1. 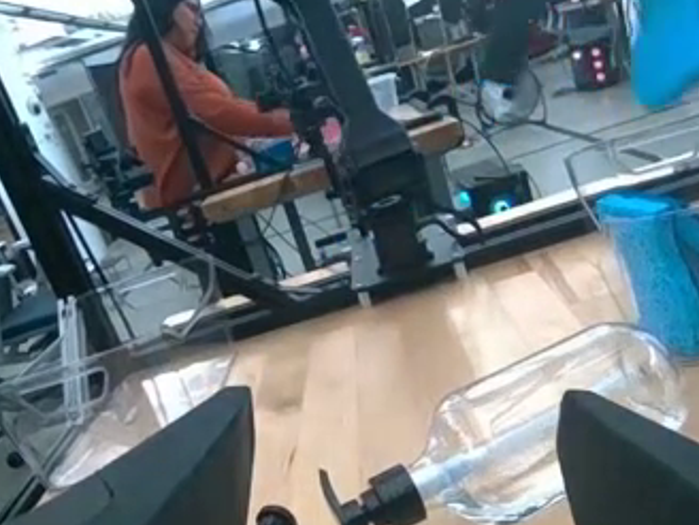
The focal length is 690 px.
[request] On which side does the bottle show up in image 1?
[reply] Right
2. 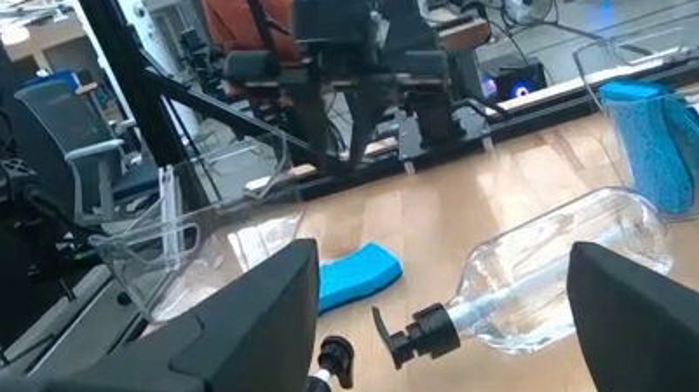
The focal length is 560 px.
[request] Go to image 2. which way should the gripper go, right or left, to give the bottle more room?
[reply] Left
